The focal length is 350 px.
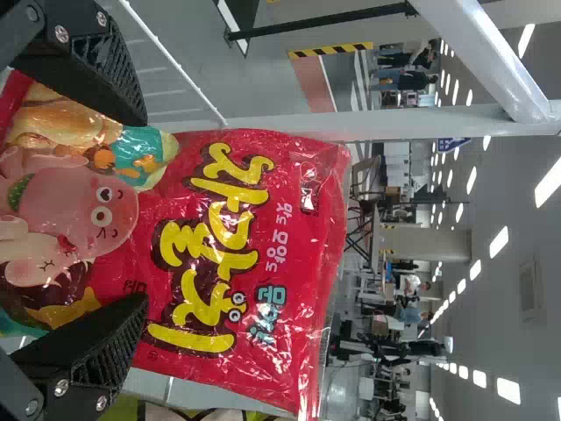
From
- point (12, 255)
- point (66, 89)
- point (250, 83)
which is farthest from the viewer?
point (250, 83)

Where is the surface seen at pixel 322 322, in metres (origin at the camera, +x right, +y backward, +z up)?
(0.023, -0.207, -0.068)

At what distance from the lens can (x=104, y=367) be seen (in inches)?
4.69

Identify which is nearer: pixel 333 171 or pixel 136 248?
pixel 136 248

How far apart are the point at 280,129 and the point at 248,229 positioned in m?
0.086

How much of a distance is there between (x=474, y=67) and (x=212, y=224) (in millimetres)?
155

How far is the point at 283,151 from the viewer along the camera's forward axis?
22.8 cm

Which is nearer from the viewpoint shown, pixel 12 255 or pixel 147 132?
pixel 12 255

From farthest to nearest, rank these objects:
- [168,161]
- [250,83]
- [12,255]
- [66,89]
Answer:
1. [250,83]
2. [168,161]
3. [12,255]
4. [66,89]

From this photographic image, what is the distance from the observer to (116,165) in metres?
0.198

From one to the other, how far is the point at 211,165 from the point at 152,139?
5.5 centimetres

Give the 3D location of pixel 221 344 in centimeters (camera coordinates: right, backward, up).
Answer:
(-3.2, -17.7, -7.0)

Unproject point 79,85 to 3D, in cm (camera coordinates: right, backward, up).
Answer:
(-7.2, -12.1, 4.4)

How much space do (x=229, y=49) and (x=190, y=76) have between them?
1.668 feet

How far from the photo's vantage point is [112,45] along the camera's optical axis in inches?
4.84

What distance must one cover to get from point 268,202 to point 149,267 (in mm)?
74

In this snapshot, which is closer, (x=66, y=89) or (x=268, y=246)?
(x=66, y=89)

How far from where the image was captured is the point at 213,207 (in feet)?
0.635

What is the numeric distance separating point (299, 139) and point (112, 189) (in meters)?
0.122

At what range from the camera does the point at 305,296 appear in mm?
196

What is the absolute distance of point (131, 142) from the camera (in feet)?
0.711

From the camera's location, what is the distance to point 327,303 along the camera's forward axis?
0.215 metres

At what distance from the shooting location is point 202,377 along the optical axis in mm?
173
